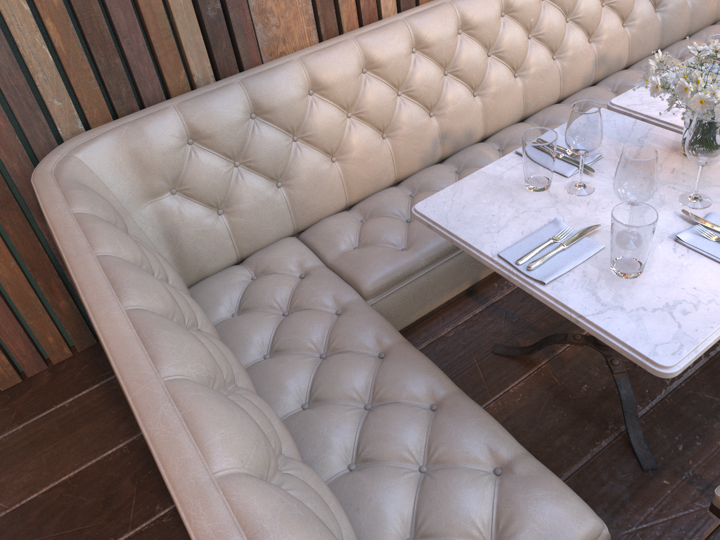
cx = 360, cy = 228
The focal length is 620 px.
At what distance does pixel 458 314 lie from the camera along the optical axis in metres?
2.30

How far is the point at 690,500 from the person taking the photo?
164 centimetres

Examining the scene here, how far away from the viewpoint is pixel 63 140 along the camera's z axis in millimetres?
2056

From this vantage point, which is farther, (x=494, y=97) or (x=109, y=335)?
(x=494, y=97)

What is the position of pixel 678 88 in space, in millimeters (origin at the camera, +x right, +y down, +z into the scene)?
(797, -348, 1558)

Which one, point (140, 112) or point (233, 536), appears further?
point (140, 112)

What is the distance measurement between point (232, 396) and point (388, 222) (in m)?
1.15

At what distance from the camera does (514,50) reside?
2.66 metres

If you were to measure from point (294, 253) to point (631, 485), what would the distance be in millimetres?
1262

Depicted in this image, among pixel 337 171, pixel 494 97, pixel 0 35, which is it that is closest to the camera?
pixel 0 35

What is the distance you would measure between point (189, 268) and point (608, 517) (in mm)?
1484

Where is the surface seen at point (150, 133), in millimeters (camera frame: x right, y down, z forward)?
(-674, -303, 2005)

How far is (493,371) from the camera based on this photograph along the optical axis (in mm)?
2071

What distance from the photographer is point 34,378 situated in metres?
2.36

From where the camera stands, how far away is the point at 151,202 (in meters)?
2.07

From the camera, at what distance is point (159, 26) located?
2.07 meters

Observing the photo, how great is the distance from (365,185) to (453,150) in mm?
457

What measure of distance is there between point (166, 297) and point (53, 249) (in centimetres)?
102

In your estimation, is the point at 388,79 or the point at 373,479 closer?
the point at 373,479

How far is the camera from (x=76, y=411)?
2.20 m

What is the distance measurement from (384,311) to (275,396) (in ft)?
1.72

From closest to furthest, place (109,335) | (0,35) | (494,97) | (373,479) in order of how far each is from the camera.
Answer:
1. (109,335)
2. (373,479)
3. (0,35)
4. (494,97)

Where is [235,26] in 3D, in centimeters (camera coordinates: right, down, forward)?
(-44, -72, 221)
